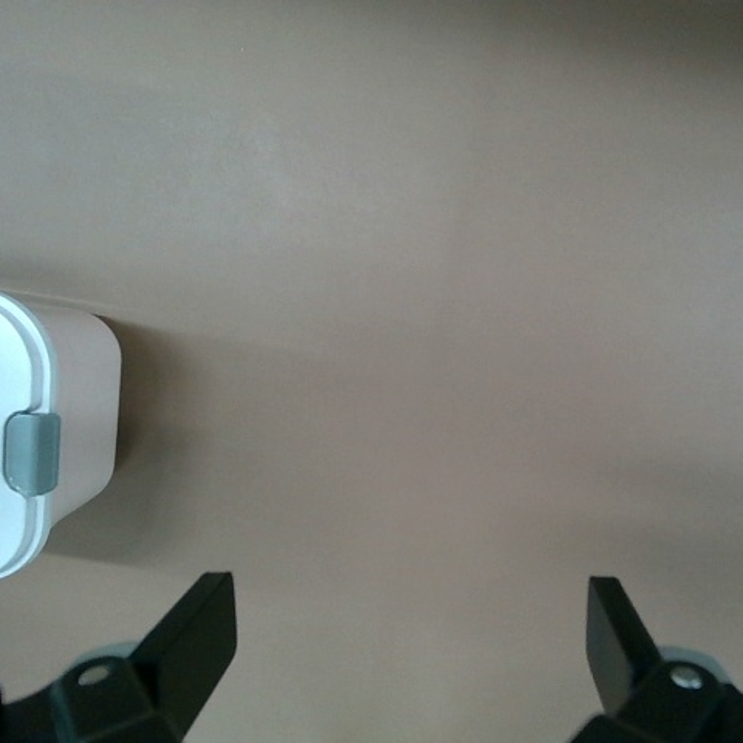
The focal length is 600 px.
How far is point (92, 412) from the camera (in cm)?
53.8
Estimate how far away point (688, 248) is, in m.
0.564
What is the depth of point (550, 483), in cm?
60.3
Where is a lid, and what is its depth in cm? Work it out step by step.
Pixel: (8, 418)
Edges: (9, 297), (9, 573)
Apparent size = 573 - 297 = 276 px
Actual size ≈ 22.4 cm
Depth = focal length × actual size / apparent size = 600 × 22.4 / 276 = 48.7 cm
